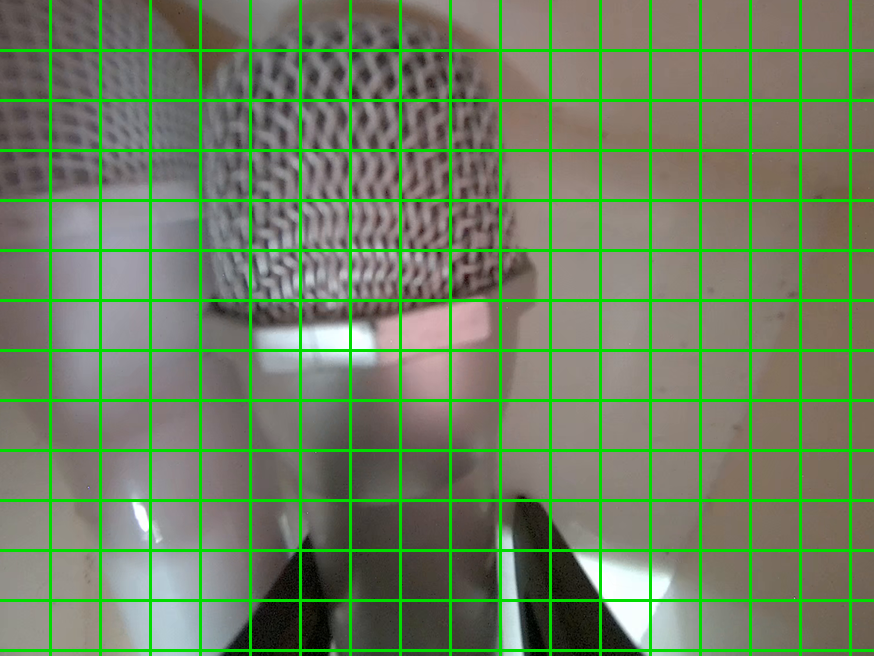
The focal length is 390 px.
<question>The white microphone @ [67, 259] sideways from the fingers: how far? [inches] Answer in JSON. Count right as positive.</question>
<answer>{"right_in": -2.0}</answer>
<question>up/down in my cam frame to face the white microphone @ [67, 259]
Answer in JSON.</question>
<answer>{"answer": "up"}</answer>
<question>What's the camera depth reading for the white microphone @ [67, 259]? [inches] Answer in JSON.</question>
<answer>{"answer_in": 2.2}</answer>
